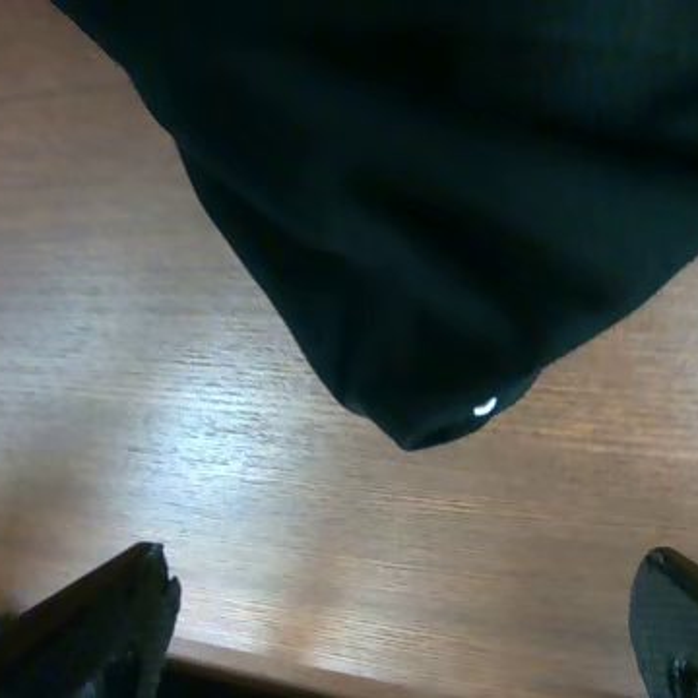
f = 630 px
Prompt: In the end effector frame, what up/down move lines me up with the black garment @ (474, 161)?
Response: 5.1 cm up.

Prompt: The black garment @ (474, 161) on the left side of the tool? Return a boolean.
Response: False

Prompt: Would the gripper still be short of the black garment @ (474, 161) after advancing 10 cm in the direction it points? Return a boolean.
Response: False

